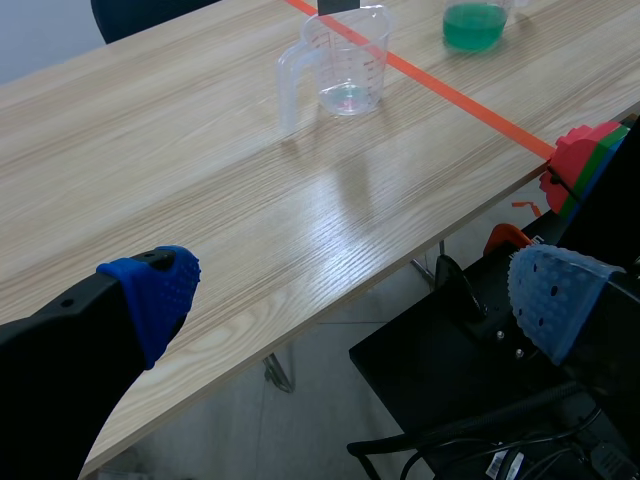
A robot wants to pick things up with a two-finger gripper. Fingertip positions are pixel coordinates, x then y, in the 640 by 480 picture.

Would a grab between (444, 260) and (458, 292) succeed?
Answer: No

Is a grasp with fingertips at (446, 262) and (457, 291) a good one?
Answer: No

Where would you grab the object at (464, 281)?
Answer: [[442, 289], [469, 279]]

